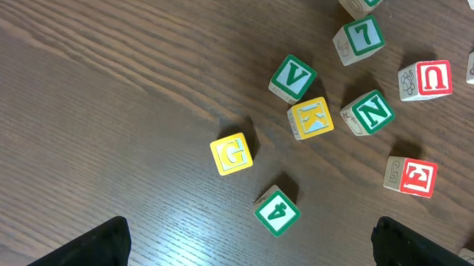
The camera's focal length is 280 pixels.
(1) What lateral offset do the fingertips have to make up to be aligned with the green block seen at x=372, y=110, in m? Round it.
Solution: 0.11 meters right
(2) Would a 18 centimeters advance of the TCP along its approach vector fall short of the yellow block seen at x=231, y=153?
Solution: no
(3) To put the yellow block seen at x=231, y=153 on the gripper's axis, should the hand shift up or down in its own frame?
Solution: down
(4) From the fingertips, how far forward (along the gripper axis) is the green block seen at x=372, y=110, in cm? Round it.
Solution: approx. 15 centimeters
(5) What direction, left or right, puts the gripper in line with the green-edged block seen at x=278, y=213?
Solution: right
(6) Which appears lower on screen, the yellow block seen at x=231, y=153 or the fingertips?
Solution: the fingertips
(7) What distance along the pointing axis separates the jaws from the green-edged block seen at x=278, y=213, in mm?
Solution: approx. 110 millimeters
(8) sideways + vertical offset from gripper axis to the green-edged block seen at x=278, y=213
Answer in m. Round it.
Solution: 0.02 meters right, then 0.09 meters down
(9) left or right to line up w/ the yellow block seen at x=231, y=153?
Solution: left
